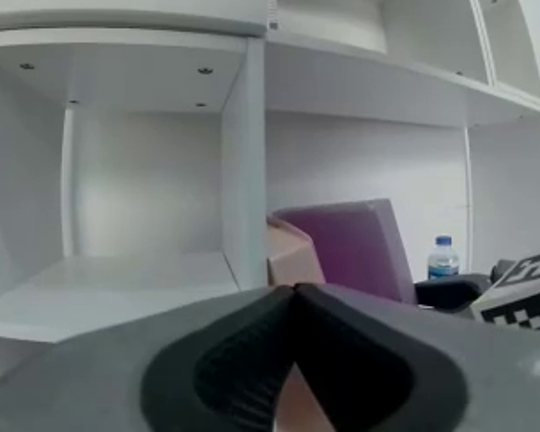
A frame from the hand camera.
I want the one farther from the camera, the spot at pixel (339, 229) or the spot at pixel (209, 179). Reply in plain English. The spot at pixel (209, 179) is the farther one.
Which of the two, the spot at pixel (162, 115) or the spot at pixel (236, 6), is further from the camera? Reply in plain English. The spot at pixel (162, 115) is deeper.
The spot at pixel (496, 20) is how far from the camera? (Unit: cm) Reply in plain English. The camera is 43.5 centimetres from the spot at pixel (496, 20).
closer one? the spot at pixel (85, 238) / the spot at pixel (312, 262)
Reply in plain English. The spot at pixel (312, 262), it seems.
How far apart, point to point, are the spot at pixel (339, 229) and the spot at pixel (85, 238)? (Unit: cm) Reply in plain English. Looks like 41.2 centimetres.
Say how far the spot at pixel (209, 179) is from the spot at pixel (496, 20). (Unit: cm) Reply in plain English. It comes to 82.5 centimetres.
